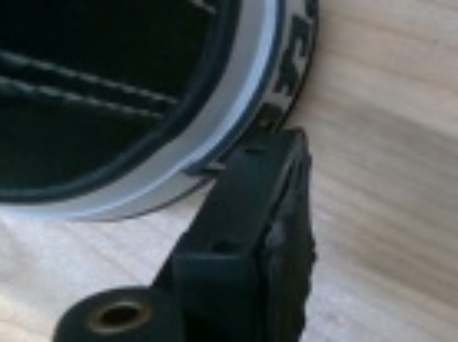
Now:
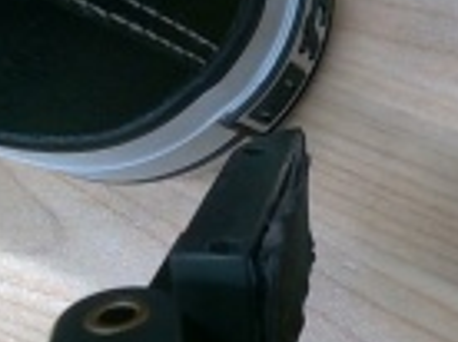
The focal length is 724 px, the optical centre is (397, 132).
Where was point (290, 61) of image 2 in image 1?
[264, 101]
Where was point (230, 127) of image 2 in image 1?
[196, 174]
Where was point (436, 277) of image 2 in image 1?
[419, 331]
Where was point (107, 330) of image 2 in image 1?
on the gripper
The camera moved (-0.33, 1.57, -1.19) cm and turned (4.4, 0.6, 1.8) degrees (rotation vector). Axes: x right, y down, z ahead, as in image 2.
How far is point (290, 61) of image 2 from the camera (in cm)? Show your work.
Match in image 1: (264, 101)
Lens distortion: small
With the camera's turn undone = (264, 101) rotated by (-4.4, -0.6, -1.8) degrees = (256, 161)
Disparity in y = 161 - 61 = 100 px
Pixels from centre = 161 - 132 = 29 px
Depth = (focal length * move down - pixels from centre * move ahead) / disparity = (724 * 1.57 - 29 * (-1.19)) / 100 = (1136.68 - (-34.51)) / 100 = 1171.19 / 100 = 11.7 cm
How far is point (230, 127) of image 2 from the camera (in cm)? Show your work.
Match in image 1: (196, 174)
Lens distortion: small
With the camera's turn undone = (196, 174) rotated by (-4.4, -0.6, -1.8) degrees = (189, 237)
Disparity in y = 237 - 127 = 110 px
Pixels from centre = 237 - 132 = 105 px
Depth = (focal length * move down - pixels from centre * move ahead) / disparity = (724 * 1.57 - 105 * (-1.19)) / 110 = (1136.68 - (-124.95)) / 110 = 1261.63 / 110 = 11.5 cm
